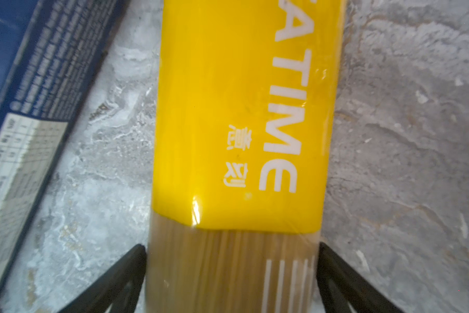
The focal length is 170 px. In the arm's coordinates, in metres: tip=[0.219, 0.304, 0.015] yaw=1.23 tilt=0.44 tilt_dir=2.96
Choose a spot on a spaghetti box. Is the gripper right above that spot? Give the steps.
Spaghetti box: at (49, 36)
Where the gripper would land: (226, 253)
Offset right in the image ~ -0.068 m
Offset up in the image ~ 0.095 m
Image right, in the arm's axes = (cos(yaw), sin(yaw)) = (cos(1.23), sin(1.23)) = (0.334, 0.942)
Image up, in the arm's axes = (-sin(yaw), cos(yaw)) = (-0.942, 0.334)
Move = offset right * image right + offset up * image up = -0.068 * (0.334, 0.942) + 0.095 * (-0.942, 0.334) = (-0.112, -0.032) m
New position = tip + move = (0.219, 0.304) + (-0.112, -0.032) = (0.107, 0.272) m
Length of the move = sqrt((-0.112)**2 + (-0.032)**2) = 0.116 m
Lined up (within 0.02 m)? 0.116 >= 0.02, so no
